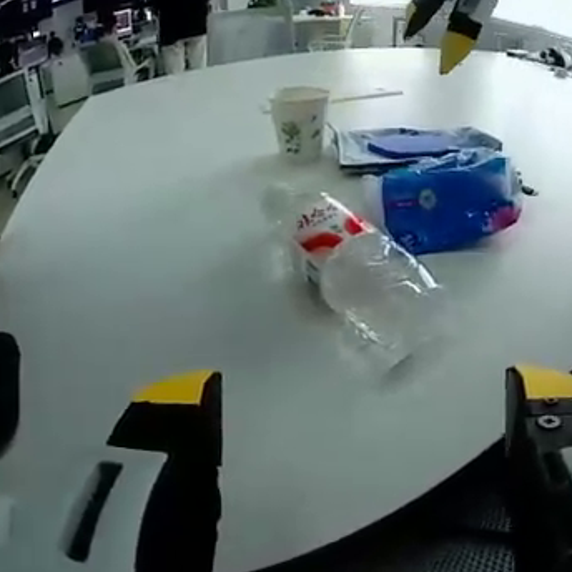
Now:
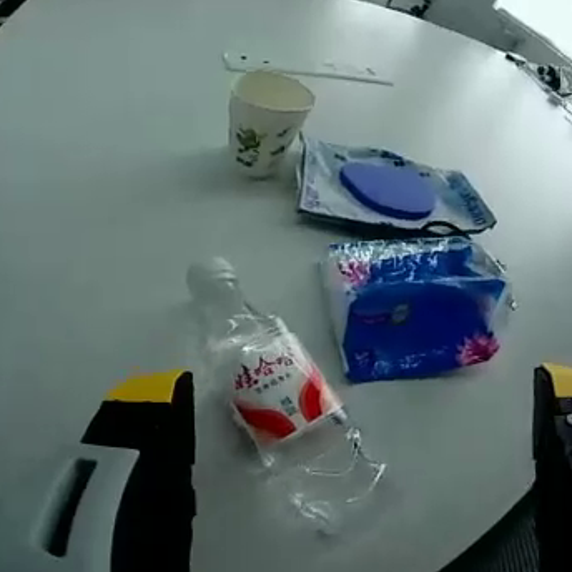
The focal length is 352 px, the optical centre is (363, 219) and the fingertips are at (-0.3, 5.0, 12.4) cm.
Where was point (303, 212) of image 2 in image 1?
[344, 167]
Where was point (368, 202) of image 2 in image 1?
[394, 154]
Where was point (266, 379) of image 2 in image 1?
[319, 218]
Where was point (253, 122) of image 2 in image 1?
[291, 115]
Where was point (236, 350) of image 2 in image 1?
[297, 208]
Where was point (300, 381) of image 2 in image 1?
[344, 216]
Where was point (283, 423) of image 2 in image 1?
[334, 240]
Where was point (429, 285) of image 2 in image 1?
[443, 172]
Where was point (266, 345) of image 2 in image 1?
[318, 202]
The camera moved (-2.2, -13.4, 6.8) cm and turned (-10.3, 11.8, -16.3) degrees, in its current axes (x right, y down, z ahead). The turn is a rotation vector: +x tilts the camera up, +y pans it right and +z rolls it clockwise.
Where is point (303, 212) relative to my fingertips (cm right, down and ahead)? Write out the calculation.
In image 1: (344, 167)
Lens distortion: small
Without the rotation = (344, 167) rotated by (10.3, -11.8, 16.3) degrees = (294, 84)
Shift in y = 84 - 212 = -128 px
Pixels from centre = 84 - 219 = -135 px
Depth = (focal length × move down - pixels from centre × move ahead) / shift = (352 × (-13.4) - (-135) × 6.8) / (-128) = (-4716.8 - (-918)) / (-128) = -3798.8 / (-128) = 29.7 cm
Right of the camera = (x - centre x) × depth / focal length = (303 - 363) × 29.7 / 352 = -5.1 cm
Down from the camera = (y - centre y) × depth / focal length = (212 - 219) × 29.7 / 352 = -0.6 cm
From the fingertips = (right, down, depth) - fingertips = (-5.1, -0.6, 29.7) - (-0.3, 5.0, 12.4) = (-4.8, -5.6, 17.3) cm
If I closed now, would that point be between the fingertips? no
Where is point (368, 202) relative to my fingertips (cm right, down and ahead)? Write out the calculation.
In image 1: (394, 154)
Lens distortion: small
Without the rotation = (394, 154) rotated by (10.3, -11.8, 16.3) degrees = (349, 88)
Shift in y = 88 - 202 = -114 px
Pixels from centre = 88 - 219 = -131 px
Depth = (focal length × move down - pixels from centre × move ahead) / shift = (352 × (-13.4) - (-131) × 6.8) / (-114) = (-4716.8 - (-890.8)) / (-114) = -3826 / (-114) = 33.6 cm
Right of the camera = (x - centre x) × depth / focal length = (368 - 363) × 33.6 / 352 = 0.5 cm
Down from the camera = (y - centre y) × depth / focal length = (202 - 219) × 33.6 / 352 = -1.6 cm
From the fingertips = (right, down, depth) - fingertips = (0.5, -1.6, 33.6) - (-0.3, 5.0, 12.4) = (0.8, -6.6, 21.2) cm
If I closed now, would that point be between the fingertips? no
